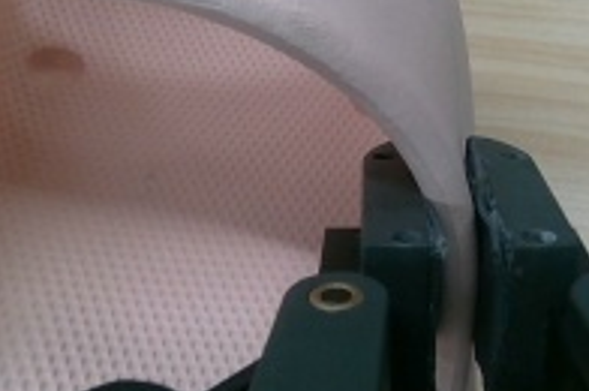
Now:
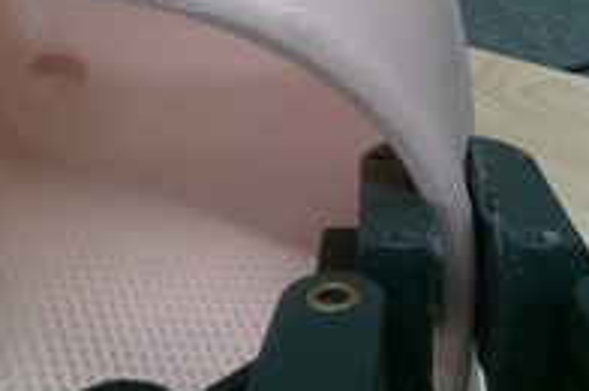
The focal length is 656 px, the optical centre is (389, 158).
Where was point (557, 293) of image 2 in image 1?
on the gripper
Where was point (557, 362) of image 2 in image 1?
on the gripper
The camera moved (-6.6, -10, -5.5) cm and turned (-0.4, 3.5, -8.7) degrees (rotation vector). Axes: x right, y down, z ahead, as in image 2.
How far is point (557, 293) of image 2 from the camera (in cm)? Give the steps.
Same point in image 1: it moves with the camera, so can't triangulate
Depth ≈ 7.6 cm
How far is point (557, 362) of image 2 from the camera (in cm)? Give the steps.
Same point in image 1: it moves with the camera, so can't triangulate
Depth ≈ 7.7 cm
